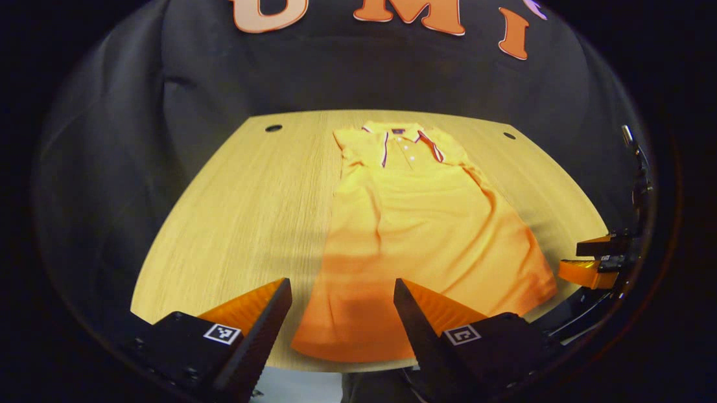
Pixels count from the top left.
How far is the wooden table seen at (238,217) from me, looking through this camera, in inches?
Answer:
About 12.6 inches from the camera.
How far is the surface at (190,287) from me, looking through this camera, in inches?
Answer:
About 8.3 inches from the camera.
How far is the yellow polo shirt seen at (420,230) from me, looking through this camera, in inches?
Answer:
About 12.2 inches from the camera.
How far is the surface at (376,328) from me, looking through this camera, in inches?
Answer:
About 8.0 inches from the camera.
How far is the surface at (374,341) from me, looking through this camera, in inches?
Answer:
About 7.4 inches from the camera.
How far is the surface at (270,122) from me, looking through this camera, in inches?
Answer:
About 24.5 inches from the camera.
